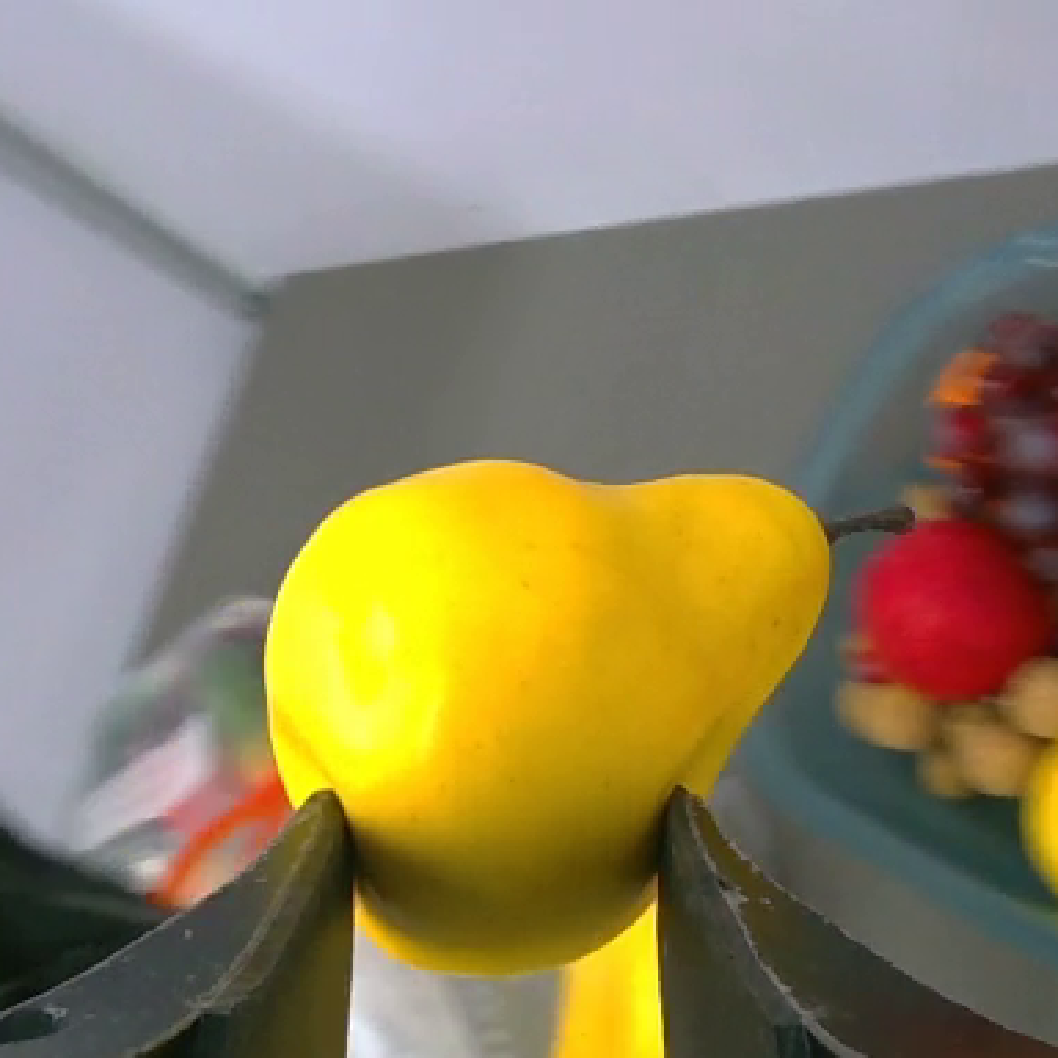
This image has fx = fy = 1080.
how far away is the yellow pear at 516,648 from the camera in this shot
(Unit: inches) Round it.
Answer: approximately 5 in
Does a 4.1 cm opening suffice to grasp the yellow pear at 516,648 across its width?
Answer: no
